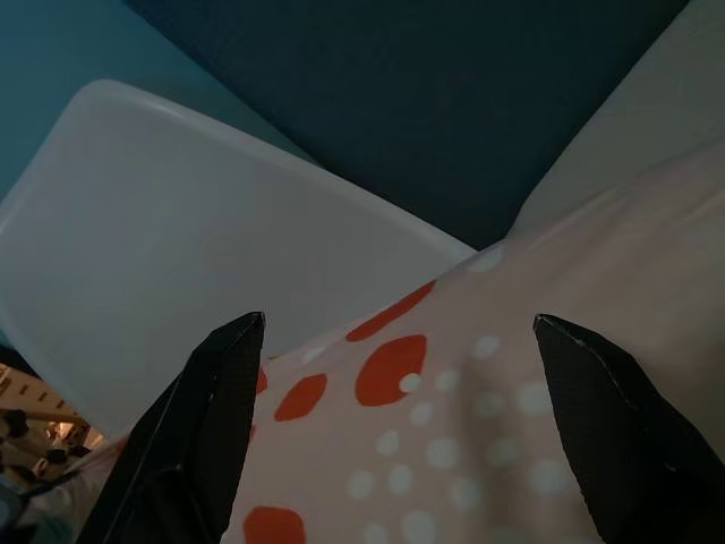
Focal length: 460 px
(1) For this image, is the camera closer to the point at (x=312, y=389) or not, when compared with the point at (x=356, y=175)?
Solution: yes
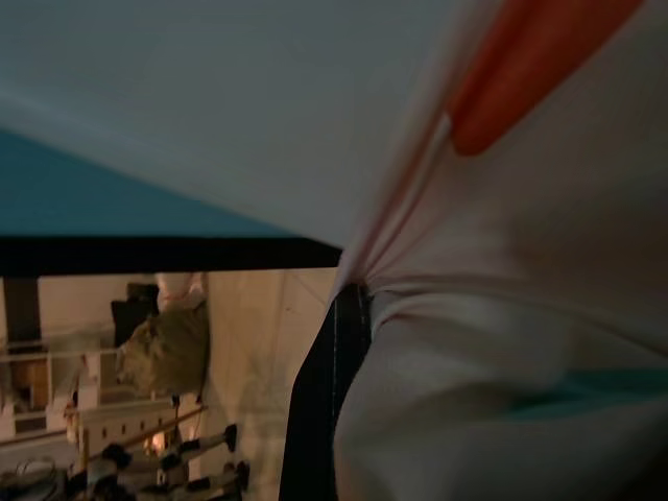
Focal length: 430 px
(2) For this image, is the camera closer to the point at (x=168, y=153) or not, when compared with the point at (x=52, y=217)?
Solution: yes
